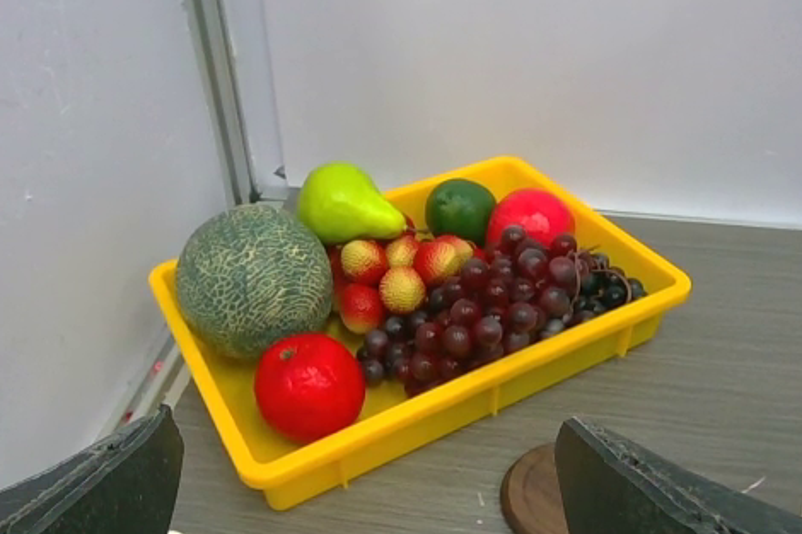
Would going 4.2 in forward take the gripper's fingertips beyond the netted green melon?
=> no
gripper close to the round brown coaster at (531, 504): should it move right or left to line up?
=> right
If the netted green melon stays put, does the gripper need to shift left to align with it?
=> yes
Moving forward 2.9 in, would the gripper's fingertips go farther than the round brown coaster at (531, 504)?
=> no
